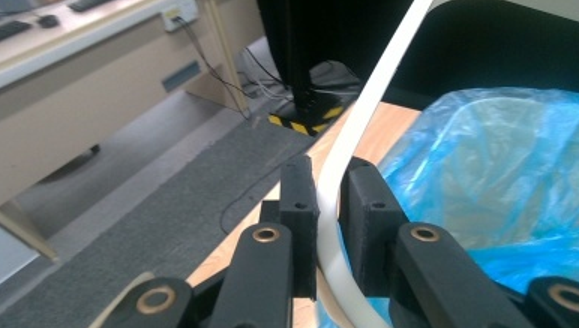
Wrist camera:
larger camera distance the surface at (x=216, y=0) or the surface at (x=17, y=301):
the surface at (x=216, y=0)
camera-to-surface at (x=261, y=231) distance:
0.07 m
the surface at (x=254, y=17) distance to camera:
1.69 m
direct distance the surface at (x=77, y=18)–the surface at (x=17, y=301):
1.09 m
the surface at (x=401, y=309)/the surface at (x=99, y=201) farther from lens:
the surface at (x=99, y=201)
the surface at (x=77, y=18) z-depth:
1.23 m
